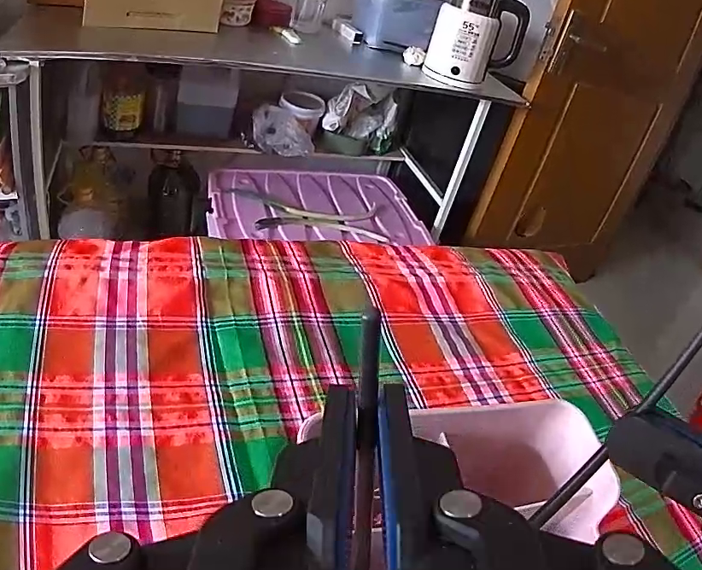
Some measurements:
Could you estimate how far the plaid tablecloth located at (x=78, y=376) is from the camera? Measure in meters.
Around 0.346m.
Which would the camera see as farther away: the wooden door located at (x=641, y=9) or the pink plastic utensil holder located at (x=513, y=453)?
The wooden door.
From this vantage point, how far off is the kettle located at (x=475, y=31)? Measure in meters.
Around 1.030m.
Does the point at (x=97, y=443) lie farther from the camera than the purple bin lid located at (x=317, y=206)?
No.
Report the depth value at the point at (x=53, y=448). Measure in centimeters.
Around 29.7cm.
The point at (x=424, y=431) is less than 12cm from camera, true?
No.
